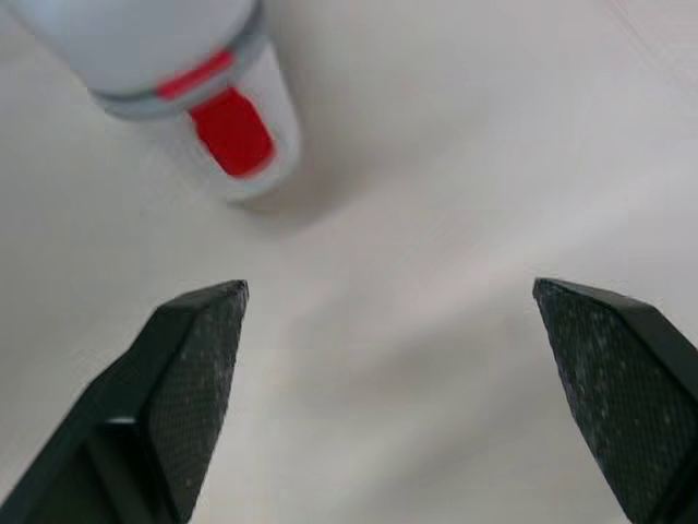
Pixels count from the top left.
what depth is the spot at (596, 373) at Its depth is about 0.077 meters.
How far does the spot at (215, 325) lie from the point of view of this shot? The depth is 0.078 meters.
Tell me the distance from the camera to the spot at (636, 460). About 0.066 meters from the camera.
